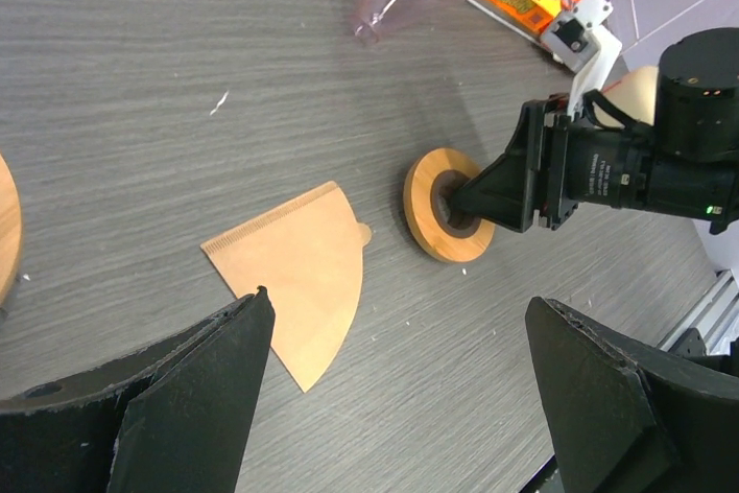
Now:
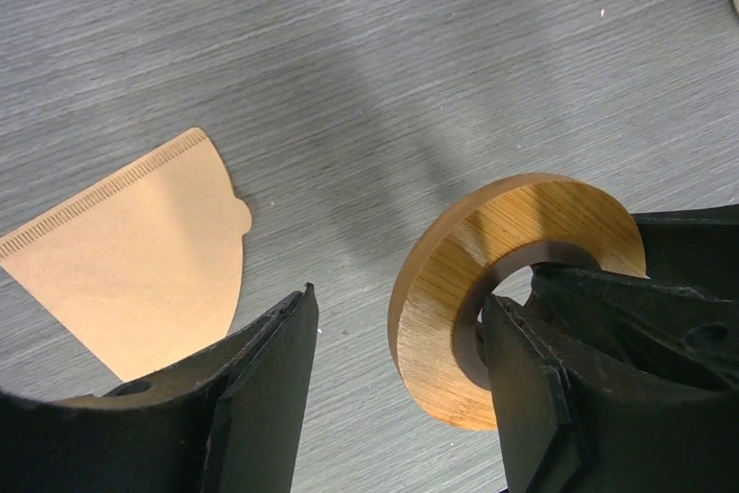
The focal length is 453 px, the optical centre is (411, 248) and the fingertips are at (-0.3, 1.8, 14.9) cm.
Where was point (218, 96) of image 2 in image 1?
[343, 165]
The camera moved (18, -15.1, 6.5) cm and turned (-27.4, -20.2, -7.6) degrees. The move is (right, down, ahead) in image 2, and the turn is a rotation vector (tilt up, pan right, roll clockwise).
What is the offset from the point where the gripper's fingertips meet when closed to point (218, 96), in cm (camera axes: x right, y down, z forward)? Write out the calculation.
In image 1: (343, 165)
Lens distortion: small
Without the rotation = (343, 165) rotated by (27.4, 20.2, 7.6) degrees = (543, -108)
Shift in x = 543 - 218 = 325 px
Pixels from centre = 543 - 411 = 132 px
Depth = (focal length · move right - pixels from centre · move ahead) / shift = (453 · 18 - 132 · 6.5) / 325 = (8154 - 858) / 325 = 7296 / 325 = 22.4 cm
Right of the camera = (x - centre x) · depth / focal length = (218 - 411) · 22.4 / 453 = -9.5 cm
Down from the camera = (y - centre y) · depth / focal length = (96 - 248) · 22.4 / 453 = -7.5 cm
Offset = (right, down, depth) - fingertips = (-9.5, -7.5, 22.4) - (-0.3, 1.8, 14.9) = (-9.2, -9.3, 7.5) cm
Is that point where the fingertips would close? no
